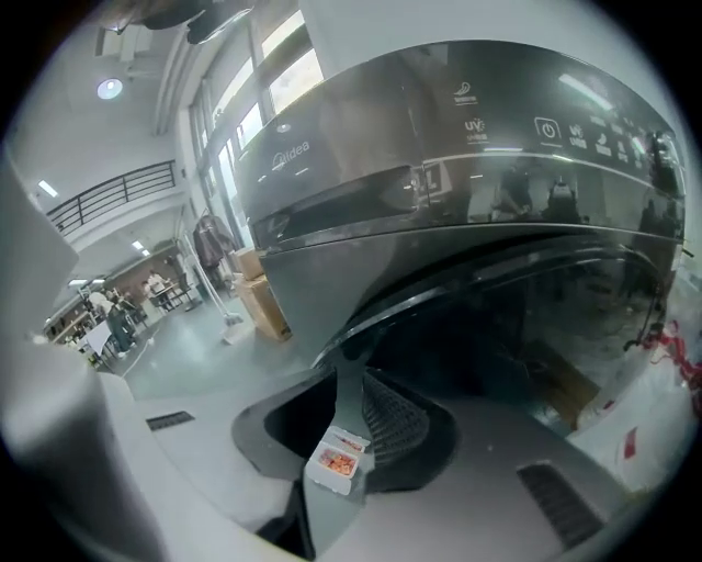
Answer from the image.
Between pixel column 195, row 294 and pixel column 387, row 130, the one lying at greater depth is pixel column 195, row 294.
From pixel column 195, row 294 to pixel column 305, row 337 it is 425.9 cm.
With pixel column 315, row 263 set to zero depth, pixel column 305, row 337 sits at 8.0 cm.
Relative to the camera, pixel column 224, row 344 sits at a depth of 126.5 cm.
From the viewpoint of this photo, pixel column 245, row 190 is 16.9 cm away.
